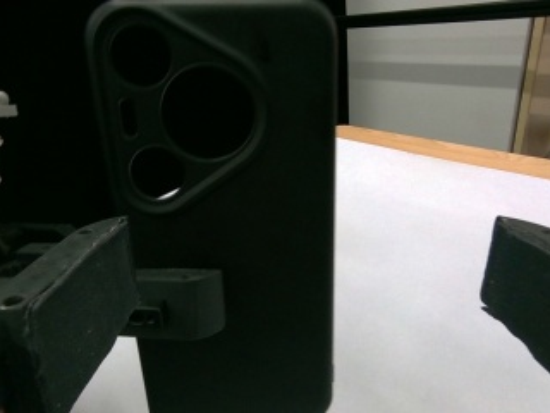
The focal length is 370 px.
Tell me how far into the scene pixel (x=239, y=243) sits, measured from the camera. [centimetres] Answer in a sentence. The camera is separated from pixel (x=239, y=243) by 10.8 centimetres.
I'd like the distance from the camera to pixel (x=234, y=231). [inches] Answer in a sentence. Looking through the camera, pixel (x=234, y=231) is about 4.2 inches away.
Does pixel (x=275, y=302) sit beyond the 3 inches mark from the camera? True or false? True.
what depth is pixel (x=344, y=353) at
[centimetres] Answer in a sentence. The camera is separated from pixel (x=344, y=353) by 24.9 centimetres.
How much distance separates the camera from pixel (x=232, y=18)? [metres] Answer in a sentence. In camera coordinates, pixel (x=232, y=18) has a depth of 0.090 metres.
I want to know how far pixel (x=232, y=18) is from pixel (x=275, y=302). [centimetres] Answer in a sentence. A string stretched from pixel (x=232, y=18) to pixel (x=275, y=302) would measure 7.9 centimetres.
